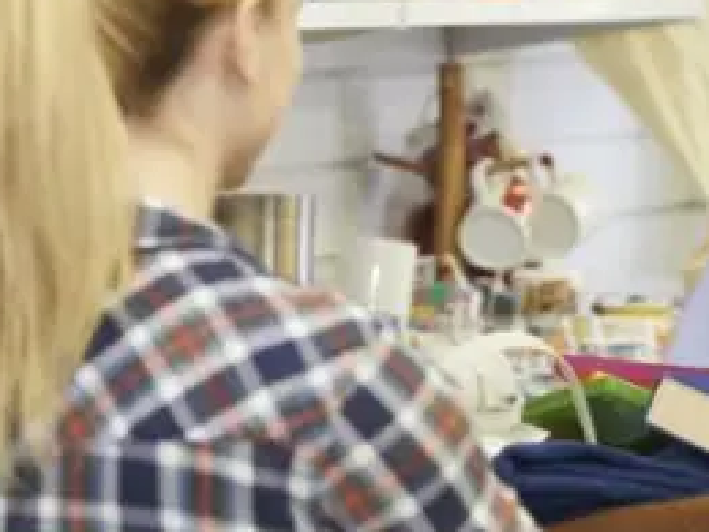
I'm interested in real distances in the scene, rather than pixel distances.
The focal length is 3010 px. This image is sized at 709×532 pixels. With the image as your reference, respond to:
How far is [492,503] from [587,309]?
2392 mm

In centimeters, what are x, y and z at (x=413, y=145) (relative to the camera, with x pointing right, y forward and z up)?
(8, 392, 16)

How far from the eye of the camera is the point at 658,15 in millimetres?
3903

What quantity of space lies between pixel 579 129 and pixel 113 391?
310cm

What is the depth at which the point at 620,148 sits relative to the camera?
466 centimetres

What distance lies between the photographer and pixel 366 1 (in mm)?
3178

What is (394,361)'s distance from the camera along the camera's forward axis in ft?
4.81

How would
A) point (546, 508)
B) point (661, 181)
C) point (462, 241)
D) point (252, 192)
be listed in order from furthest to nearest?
point (661, 181)
point (462, 241)
point (252, 192)
point (546, 508)

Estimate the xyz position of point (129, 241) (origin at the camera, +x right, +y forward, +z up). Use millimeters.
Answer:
(-108, 1462, 12)

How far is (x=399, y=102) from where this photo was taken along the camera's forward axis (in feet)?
12.8

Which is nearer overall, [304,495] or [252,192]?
[304,495]

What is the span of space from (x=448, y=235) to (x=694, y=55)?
563 mm

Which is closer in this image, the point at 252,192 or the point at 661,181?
the point at 252,192

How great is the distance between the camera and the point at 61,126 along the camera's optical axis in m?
1.45

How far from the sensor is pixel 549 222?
156 inches

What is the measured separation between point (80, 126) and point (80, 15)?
55 mm

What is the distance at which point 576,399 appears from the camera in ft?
6.73

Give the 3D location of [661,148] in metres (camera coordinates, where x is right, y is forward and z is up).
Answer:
(0.49, 4.76, 0.19)

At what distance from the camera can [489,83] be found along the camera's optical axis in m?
4.17

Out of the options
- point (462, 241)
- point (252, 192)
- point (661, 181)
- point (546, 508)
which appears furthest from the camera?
point (661, 181)

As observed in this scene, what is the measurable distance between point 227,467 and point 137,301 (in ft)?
0.30

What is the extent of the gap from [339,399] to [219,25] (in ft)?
0.67

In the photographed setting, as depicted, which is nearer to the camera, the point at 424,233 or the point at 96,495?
the point at 96,495
